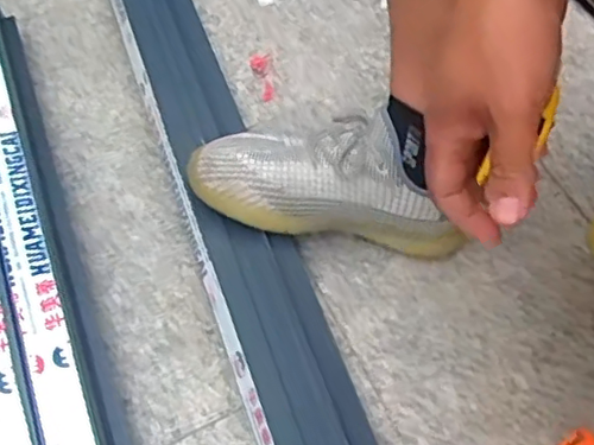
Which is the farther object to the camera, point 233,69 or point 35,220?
point 233,69

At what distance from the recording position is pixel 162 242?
0.761 m

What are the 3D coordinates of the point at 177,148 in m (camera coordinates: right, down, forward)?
(-0.124, -0.078, 0.754)

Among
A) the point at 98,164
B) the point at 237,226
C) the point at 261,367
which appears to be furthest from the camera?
the point at 98,164

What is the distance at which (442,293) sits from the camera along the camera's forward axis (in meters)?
0.705

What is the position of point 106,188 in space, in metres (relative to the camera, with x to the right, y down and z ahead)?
(-0.208, -0.038, 0.802)

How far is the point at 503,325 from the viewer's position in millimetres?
687

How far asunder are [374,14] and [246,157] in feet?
1.186

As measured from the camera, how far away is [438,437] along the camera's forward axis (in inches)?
24.75

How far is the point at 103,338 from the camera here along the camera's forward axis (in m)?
0.706

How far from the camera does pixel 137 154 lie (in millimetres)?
822

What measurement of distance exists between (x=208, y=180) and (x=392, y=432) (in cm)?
28.5

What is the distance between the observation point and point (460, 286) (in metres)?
0.707

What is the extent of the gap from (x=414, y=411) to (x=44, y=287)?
1.133 ft

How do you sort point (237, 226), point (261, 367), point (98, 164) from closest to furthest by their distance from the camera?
point (261, 367)
point (237, 226)
point (98, 164)

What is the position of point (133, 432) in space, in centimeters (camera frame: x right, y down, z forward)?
(-14.6, 18.9, 66.0)

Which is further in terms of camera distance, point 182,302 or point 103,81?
point 103,81

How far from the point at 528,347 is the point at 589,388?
6.8 cm

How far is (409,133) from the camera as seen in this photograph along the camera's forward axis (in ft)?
2.046

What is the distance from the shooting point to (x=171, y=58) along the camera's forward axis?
33.78 inches

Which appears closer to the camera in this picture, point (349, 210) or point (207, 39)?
point (349, 210)

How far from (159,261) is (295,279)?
15.8 centimetres

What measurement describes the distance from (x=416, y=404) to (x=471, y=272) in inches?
5.91
